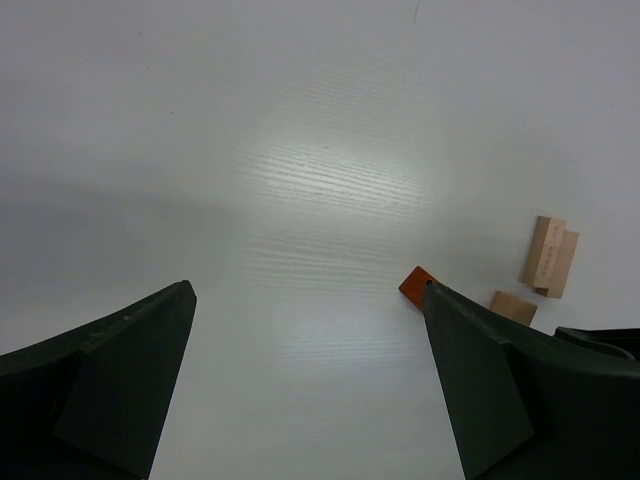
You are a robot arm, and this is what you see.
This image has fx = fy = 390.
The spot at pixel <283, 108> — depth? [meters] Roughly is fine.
0.30 m.
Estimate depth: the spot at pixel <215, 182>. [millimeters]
294 mm.
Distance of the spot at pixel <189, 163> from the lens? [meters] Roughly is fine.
0.28 m.
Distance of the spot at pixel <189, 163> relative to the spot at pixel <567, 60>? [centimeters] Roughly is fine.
37 cm.
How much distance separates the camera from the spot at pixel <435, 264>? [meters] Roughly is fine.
0.38 m.
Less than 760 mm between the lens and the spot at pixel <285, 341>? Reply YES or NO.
YES.
